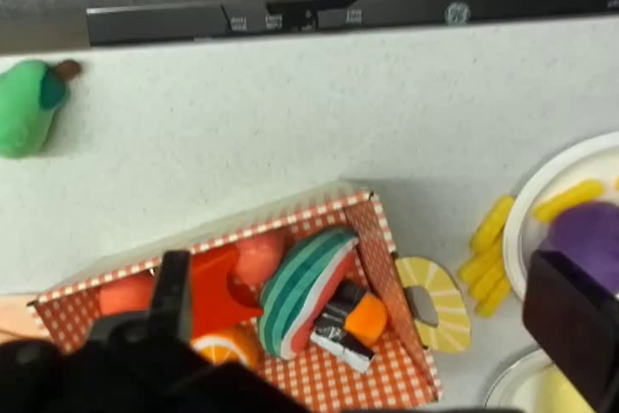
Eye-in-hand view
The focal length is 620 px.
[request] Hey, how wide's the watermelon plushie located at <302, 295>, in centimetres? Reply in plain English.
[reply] Around 4.7 centimetres across.
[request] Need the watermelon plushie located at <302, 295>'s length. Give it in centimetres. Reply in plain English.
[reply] About 12.3 centimetres.
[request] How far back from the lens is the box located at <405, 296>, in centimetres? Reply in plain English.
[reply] The depth is 43.9 centimetres.
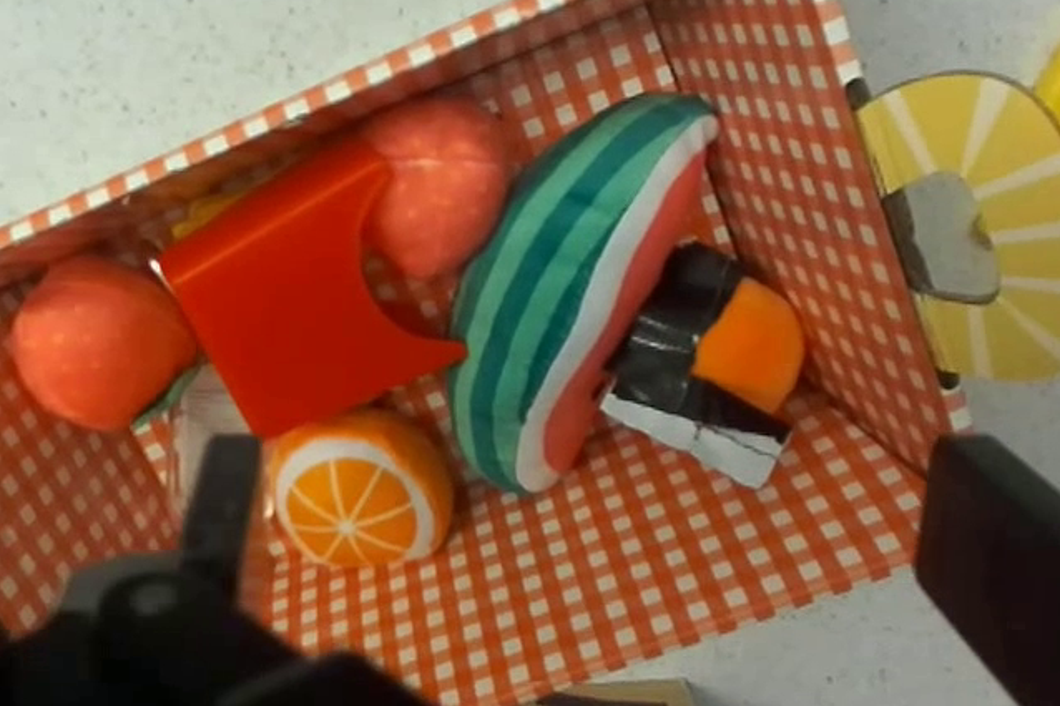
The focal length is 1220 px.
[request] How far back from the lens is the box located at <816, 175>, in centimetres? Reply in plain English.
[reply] The depth is 31.5 centimetres.
